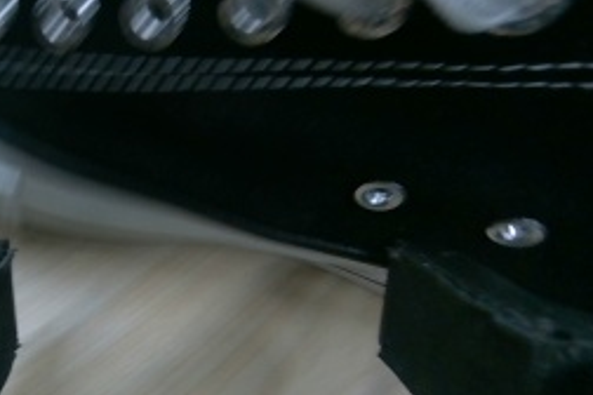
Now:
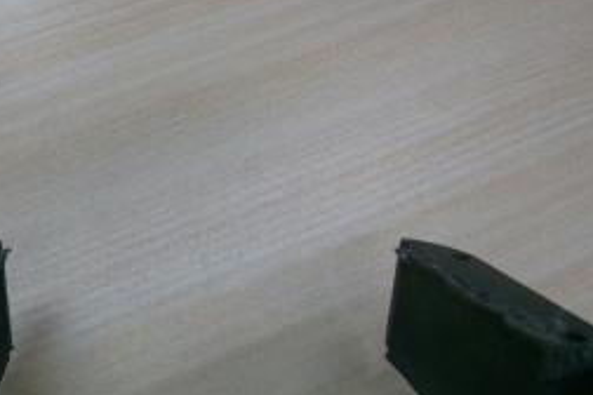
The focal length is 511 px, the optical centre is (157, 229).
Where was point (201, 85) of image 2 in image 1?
out of view
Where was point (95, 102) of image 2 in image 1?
out of view
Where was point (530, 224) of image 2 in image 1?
[80, 261]
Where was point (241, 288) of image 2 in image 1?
out of view
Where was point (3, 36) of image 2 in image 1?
out of view
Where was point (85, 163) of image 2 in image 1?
out of view
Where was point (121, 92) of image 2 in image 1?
out of view
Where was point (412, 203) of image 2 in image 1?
out of view
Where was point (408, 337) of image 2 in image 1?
on the gripper
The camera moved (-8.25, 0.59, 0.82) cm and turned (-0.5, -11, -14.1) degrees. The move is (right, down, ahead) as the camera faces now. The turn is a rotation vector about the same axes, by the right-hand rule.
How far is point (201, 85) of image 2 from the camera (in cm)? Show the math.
Same point in image 1: out of view, so can't triangulate
Depth ≈ 13.2 cm
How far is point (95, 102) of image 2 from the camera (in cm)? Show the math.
Same point in image 1: out of view, so can't triangulate
Depth ≈ 12.9 cm
